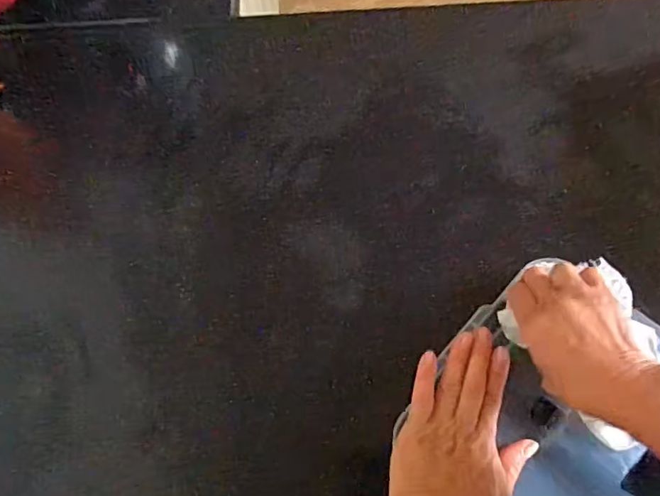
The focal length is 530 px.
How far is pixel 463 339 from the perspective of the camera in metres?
0.458

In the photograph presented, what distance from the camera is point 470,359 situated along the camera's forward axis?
0.451m

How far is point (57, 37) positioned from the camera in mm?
663

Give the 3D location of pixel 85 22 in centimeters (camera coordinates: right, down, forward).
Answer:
(-29.6, -26.8, 68.5)

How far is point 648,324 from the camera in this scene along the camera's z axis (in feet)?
1.469

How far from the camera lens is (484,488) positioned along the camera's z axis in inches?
15.46

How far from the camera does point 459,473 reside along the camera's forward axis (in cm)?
39.6

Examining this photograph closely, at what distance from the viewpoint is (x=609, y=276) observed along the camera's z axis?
44.8 cm

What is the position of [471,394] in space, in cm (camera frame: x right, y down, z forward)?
(12.0, 12.5, 44.0)

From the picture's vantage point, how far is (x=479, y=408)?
43.4 centimetres

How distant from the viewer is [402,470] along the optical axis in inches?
15.93
